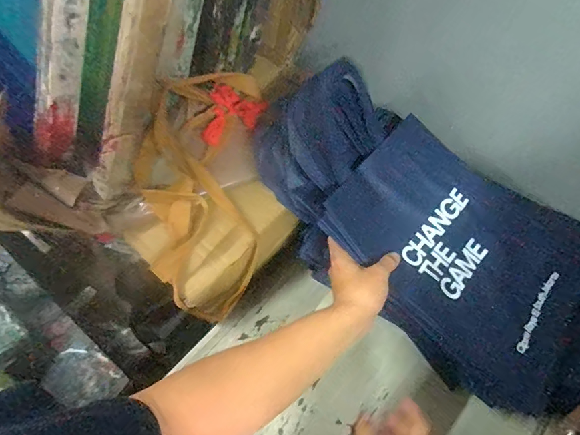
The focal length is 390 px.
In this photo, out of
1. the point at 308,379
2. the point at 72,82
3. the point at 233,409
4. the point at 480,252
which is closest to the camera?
the point at 233,409

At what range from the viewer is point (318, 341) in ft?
1.351

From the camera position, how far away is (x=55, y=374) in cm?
56.4

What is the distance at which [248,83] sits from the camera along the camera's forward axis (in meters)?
0.640

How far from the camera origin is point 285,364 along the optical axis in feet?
1.285

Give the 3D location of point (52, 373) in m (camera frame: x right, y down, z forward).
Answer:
(-0.345, 0.227, 0.564)

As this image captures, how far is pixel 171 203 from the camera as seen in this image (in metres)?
0.552

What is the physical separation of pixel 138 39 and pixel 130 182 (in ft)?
0.726

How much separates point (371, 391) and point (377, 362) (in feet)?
0.145

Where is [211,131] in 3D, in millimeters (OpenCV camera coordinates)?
(-123, -135, 611)

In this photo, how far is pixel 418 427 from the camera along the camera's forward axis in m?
0.442

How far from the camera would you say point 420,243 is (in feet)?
1.786

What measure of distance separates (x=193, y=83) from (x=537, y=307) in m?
0.588

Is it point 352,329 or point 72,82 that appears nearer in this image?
point 352,329

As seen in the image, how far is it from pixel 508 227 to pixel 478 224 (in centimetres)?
4.6

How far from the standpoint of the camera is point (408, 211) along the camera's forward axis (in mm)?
560

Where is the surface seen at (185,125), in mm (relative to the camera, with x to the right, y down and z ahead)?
(-162, -142, 602)

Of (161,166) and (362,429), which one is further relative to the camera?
(161,166)

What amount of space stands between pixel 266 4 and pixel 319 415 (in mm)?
624

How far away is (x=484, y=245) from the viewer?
1.843 ft

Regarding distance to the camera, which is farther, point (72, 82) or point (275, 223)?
point (275, 223)

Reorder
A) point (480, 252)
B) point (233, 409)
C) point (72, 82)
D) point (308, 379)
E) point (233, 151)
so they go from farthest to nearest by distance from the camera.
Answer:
point (233, 151)
point (480, 252)
point (72, 82)
point (308, 379)
point (233, 409)

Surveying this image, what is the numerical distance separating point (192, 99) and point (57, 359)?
441 mm
